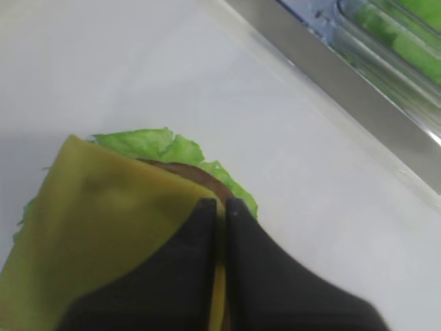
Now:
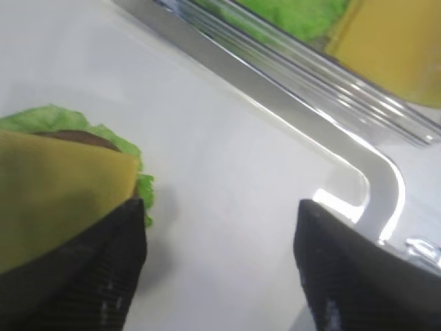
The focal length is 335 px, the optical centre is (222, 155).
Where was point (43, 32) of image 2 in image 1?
[168, 46]
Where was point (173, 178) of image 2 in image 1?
[283, 241]
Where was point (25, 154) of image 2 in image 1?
[129, 185]
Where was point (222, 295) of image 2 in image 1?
out of view
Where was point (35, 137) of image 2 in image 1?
[144, 166]
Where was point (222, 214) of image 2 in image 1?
hidden
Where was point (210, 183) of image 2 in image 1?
[329, 259]
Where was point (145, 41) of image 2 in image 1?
[277, 70]
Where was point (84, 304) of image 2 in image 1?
on the gripper
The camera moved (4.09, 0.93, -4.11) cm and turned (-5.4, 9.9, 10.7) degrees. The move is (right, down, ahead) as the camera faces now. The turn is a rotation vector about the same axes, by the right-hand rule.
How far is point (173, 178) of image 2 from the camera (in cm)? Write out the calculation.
Match in image 1: (283, 241)
Lens distortion: small
Corrected for the turn = (283, 241) rotated by (5.4, -9.9, -10.7) degrees = (236, 200)
Shift in x = 236 - 173 = 63 px
Pixels from centre = 236 - 222 = 14 px
Depth = (focal length * move right - pixels from centre * move ahead) / shift = (335 * 4.09 - 14 * (-4.11)) / 63 = (1370.15 - (-57.54)) / 63 = 1427.69 / 63 = 22.7 cm
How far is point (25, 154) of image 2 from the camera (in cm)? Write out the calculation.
Match in image 1: (129, 185)
Lens distortion: small
Corrected for the turn = (129, 185) rotated by (5.4, -9.9, -10.7) degrees = (69, 178)
Shift in x = 69 - 25 = 44 px
Pixels from centre = 69 - 222 = -153 px
Depth = (focal length * move right - pixels from centre * move ahead) / shift = (335 * 4.09 - (-153) * (-4.11)) / 44 = (1370.15 - 628.83) / 44 = 741.32 / 44 = 16.8 cm
